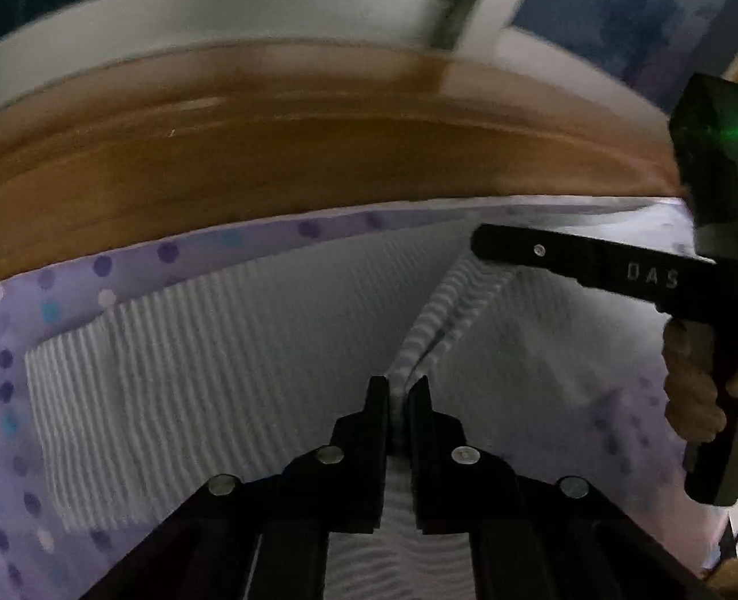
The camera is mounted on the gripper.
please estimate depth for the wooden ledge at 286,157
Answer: 178 mm
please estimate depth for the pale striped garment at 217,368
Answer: 157 mm
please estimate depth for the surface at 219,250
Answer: 186 mm
